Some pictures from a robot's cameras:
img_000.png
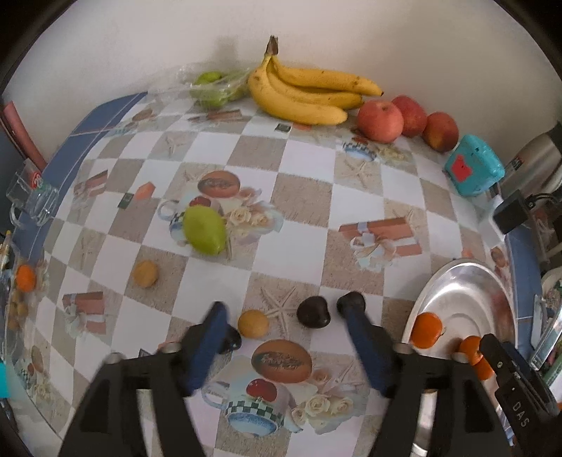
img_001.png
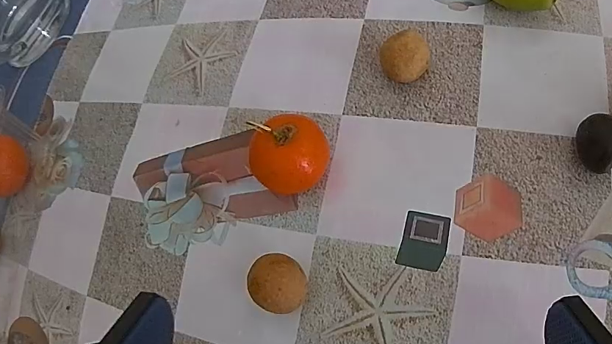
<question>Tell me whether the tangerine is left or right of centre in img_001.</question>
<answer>Left</answer>
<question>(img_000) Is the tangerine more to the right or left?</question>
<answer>Right</answer>
